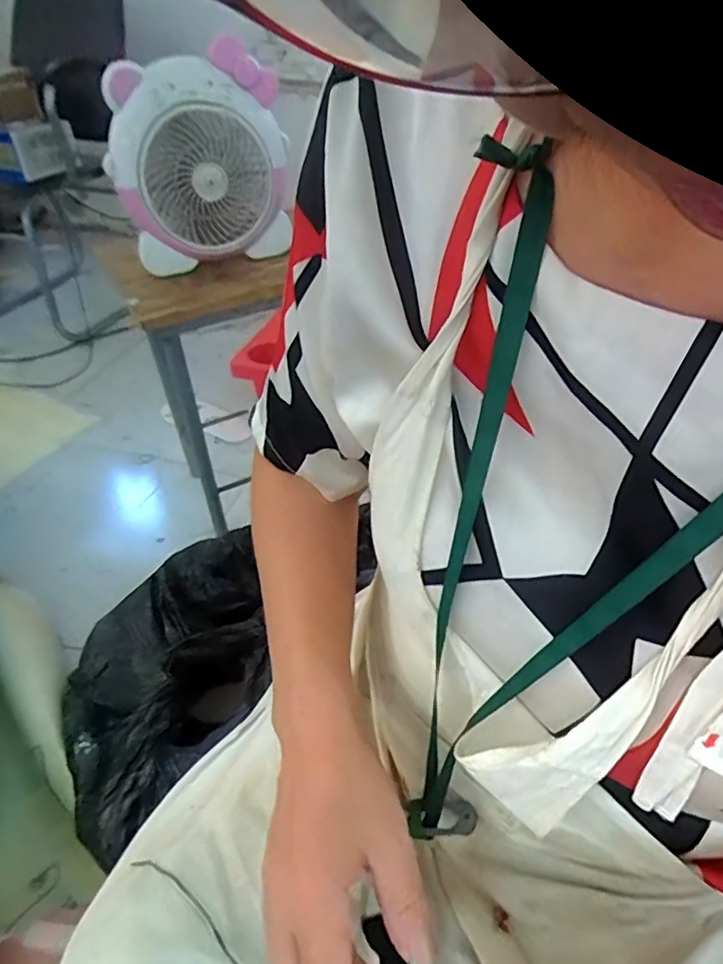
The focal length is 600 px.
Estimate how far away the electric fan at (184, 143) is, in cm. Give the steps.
Opposite edges: (183, 55), (183, 275)
Physical span ≈ 33.0 cm
Span in the image = 275 - 55 = 220 px
Distance = focal length × physical span / span in the image = 600 × 33.0 / 220 = 90.0 cm
